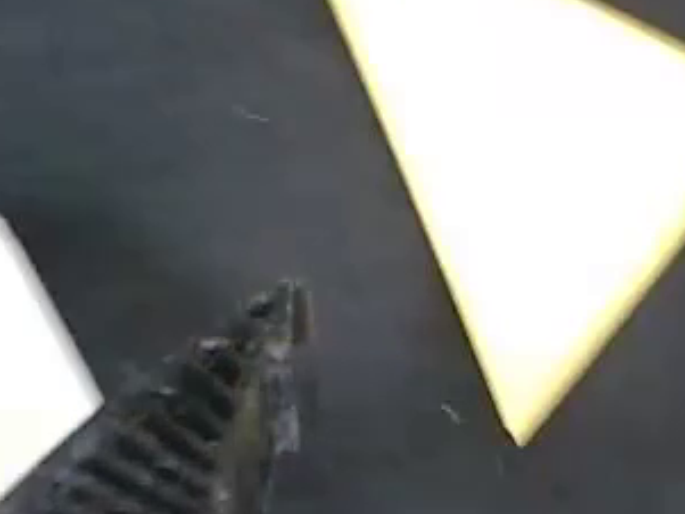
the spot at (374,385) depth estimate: 0.186 m
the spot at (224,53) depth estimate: 0.153 m
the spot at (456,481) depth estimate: 0.196 m
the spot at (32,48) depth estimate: 0.156 m
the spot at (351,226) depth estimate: 0.169 m
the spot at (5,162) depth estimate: 0.167 m
